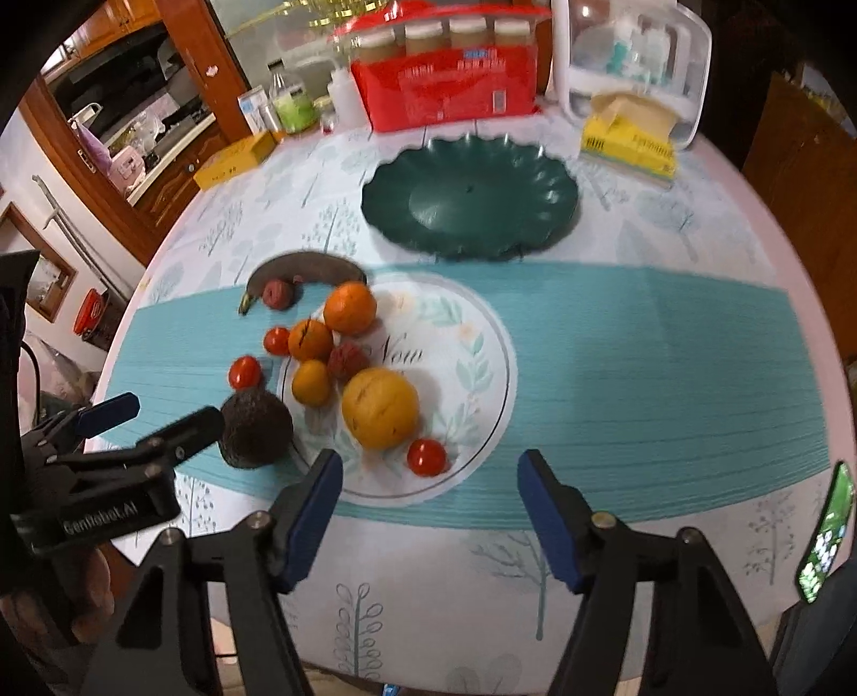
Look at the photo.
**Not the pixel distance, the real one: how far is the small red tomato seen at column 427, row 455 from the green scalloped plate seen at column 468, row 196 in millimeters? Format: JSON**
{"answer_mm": 278}

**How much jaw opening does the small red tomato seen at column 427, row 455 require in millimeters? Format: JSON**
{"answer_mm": 26}

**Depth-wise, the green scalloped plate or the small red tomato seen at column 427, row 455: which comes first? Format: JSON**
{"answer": "small red tomato"}

